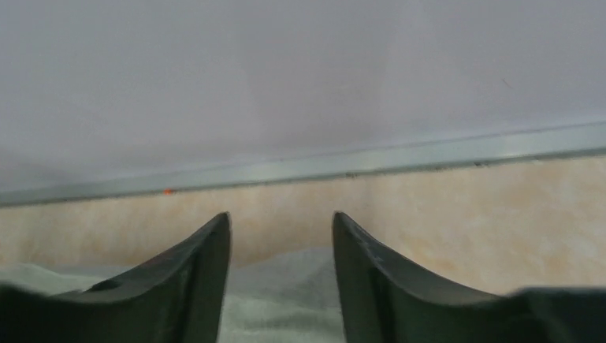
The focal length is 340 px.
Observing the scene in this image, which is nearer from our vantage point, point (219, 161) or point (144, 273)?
point (144, 273)

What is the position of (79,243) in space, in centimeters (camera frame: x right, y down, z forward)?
(-29.1, 9.4, 43.0)

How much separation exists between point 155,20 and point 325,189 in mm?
205

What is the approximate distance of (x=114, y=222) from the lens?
1.380 ft

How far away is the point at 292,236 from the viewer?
329mm

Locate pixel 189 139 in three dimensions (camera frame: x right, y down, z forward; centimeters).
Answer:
(-11.6, -3.2, 34.4)

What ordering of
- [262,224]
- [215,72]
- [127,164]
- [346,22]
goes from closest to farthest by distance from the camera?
1. [346,22]
2. [215,72]
3. [262,224]
4. [127,164]

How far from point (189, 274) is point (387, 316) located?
0.169 ft

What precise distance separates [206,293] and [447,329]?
3.19 inches

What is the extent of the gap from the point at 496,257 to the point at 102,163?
0.433 meters

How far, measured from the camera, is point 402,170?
1.037 ft

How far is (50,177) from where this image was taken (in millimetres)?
471

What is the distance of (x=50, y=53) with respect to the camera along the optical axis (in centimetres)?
22.9

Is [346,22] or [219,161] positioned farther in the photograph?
[219,161]

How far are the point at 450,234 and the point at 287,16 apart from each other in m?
0.210

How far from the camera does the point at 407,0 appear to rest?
0.182 m

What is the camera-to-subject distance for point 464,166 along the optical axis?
0.299 meters

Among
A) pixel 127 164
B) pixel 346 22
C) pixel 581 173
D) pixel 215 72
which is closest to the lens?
pixel 346 22

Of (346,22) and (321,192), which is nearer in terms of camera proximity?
(346,22)

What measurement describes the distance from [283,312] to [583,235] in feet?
0.793

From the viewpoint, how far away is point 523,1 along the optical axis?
180 millimetres

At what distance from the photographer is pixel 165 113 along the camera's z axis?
0.979 ft

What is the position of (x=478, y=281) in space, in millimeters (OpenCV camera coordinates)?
(134, 84, 263)
